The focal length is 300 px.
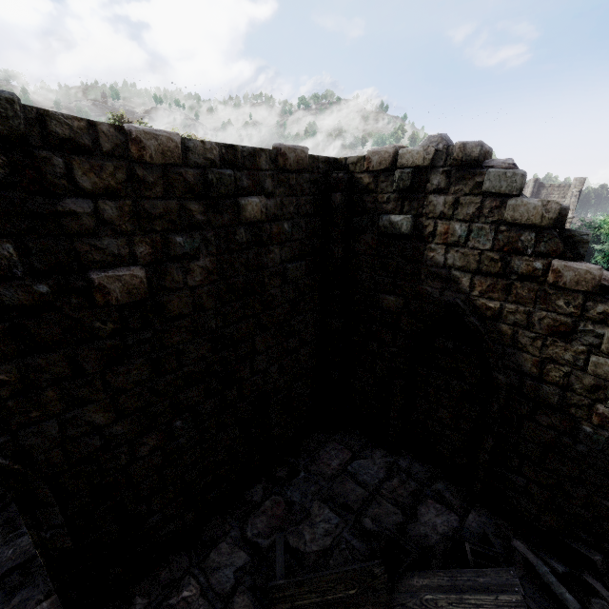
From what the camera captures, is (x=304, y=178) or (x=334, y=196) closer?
(x=304, y=178)

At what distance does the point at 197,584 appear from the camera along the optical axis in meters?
5.10

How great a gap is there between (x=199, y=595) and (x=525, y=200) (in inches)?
322

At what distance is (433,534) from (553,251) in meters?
5.57

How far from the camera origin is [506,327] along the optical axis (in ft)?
17.6

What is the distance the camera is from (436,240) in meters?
5.76

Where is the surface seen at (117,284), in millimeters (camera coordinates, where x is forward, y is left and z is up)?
(3627, 2227, 244)

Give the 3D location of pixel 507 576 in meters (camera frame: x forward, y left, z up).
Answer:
(4.59, -3.06, -4.09)

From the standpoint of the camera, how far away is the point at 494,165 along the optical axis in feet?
16.3

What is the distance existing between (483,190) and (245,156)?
3.91 m

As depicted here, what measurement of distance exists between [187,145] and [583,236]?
19.9 feet

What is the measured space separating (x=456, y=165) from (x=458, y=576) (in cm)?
665

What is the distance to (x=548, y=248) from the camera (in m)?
4.75

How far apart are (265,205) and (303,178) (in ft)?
3.73

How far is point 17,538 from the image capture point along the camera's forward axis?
5.56m

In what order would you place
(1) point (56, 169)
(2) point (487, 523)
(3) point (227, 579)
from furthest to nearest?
1. (2) point (487, 523)
2. (3) point (227, 579)
3. (1) point (56, 169)

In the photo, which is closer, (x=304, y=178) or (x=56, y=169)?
(x=56, y=169)

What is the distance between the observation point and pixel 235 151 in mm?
4527

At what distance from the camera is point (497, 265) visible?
5.24m

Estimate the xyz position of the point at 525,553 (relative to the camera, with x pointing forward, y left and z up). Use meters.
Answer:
(5.52, -4.01, -4.51)

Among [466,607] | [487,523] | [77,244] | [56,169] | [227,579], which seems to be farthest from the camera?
[487,523]

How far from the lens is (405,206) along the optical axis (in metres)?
5.98
